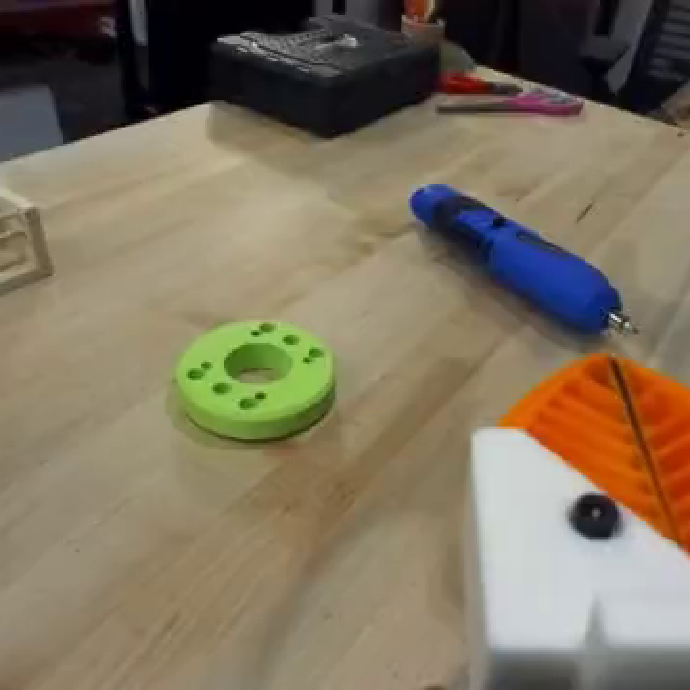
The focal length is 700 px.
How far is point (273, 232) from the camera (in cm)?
55.7
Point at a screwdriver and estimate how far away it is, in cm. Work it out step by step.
Location: (529, 265)
Edges: (509, 286), (540, 238)
Apparent size = √((540 − 509)² + (286 − 238)²) = 57 px
Physical size ≈ 4.2 cm
Distance from the camera = focal length × physical size / apparent size = 700 × 4.2 / 57 = 51.6 cm
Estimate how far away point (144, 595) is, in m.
0.301
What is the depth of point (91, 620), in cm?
28.9
